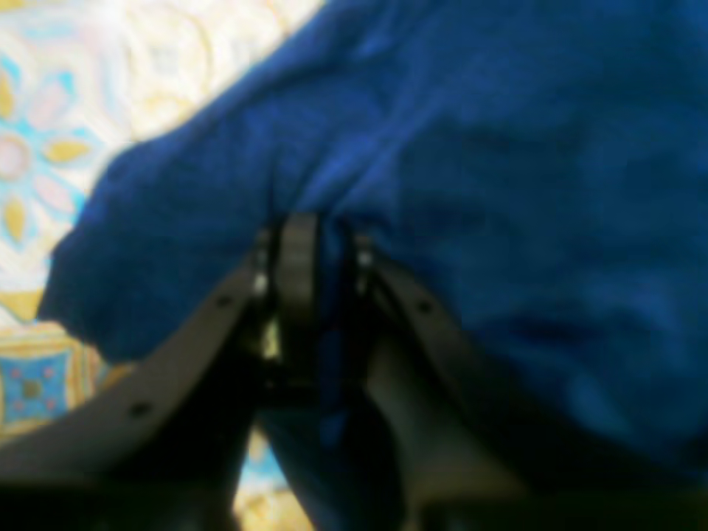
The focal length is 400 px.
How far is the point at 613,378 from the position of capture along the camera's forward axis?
0.438ft

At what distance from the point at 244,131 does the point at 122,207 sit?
49 mm

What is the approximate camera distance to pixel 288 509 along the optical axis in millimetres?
159

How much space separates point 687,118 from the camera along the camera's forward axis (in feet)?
0.420

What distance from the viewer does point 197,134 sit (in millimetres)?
128

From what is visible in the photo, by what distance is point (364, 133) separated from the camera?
5.00 inches

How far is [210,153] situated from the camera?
128mm

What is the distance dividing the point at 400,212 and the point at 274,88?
56 millimetres

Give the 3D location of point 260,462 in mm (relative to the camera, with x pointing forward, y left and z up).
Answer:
(156, 37, -77)

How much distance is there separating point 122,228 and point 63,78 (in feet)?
0.208

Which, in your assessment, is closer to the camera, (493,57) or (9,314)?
(493,57)

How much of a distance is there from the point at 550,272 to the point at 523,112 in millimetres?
50

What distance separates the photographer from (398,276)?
0.309ft

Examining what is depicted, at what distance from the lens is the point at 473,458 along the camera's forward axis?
57 mm

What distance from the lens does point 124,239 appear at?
0.130m

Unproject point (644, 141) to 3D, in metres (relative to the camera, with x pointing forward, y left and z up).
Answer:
(0.129, -0.087, 0.037)

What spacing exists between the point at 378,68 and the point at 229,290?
86mm

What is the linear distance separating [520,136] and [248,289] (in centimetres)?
9.5

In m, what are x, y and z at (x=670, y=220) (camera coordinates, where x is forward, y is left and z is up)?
(0.131, -0.096, 0.014)
